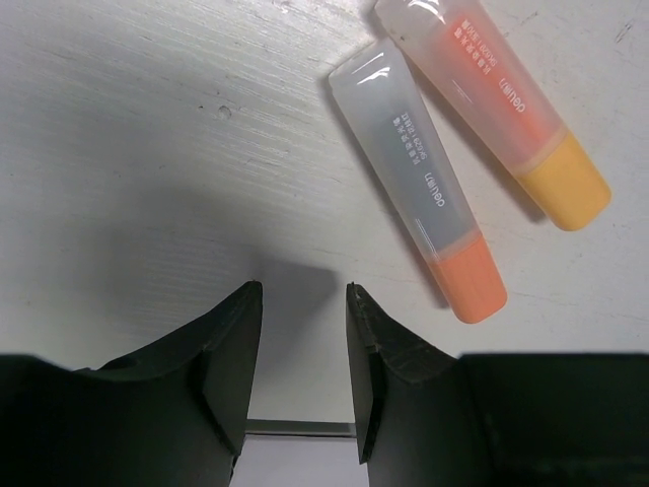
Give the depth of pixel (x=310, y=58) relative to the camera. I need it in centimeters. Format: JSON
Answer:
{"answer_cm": 12.0}
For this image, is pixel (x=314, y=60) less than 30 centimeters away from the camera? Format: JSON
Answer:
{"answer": true}
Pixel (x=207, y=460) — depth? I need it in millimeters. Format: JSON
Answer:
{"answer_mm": 80}
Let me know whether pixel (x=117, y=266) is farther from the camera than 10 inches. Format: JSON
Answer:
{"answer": false}
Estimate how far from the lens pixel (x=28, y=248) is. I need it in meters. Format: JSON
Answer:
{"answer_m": 0.127}
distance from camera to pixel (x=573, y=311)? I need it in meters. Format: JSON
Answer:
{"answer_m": 0.208}
